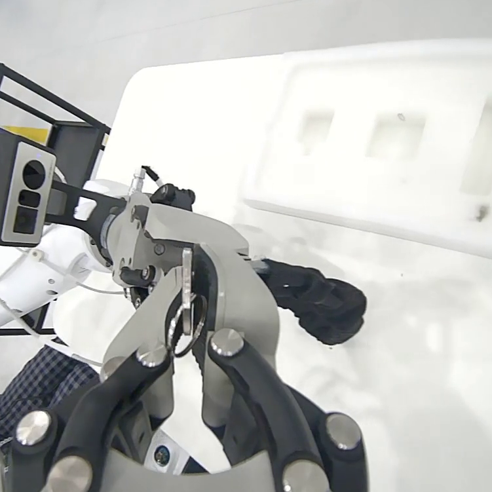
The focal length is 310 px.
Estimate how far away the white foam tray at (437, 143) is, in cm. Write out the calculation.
Real size ≈ 20.9 cm
Edge pixels: (390, 235), (432, 41)
Size in pixels = √((432 − 390)² + (235 − 41)²) = 198 px
Depth = focal length × real size / size in pixels = 310 × 20.9 / 198 = 32.7 cm
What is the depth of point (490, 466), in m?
0.264
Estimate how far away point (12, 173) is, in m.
0.180
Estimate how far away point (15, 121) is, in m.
2.313
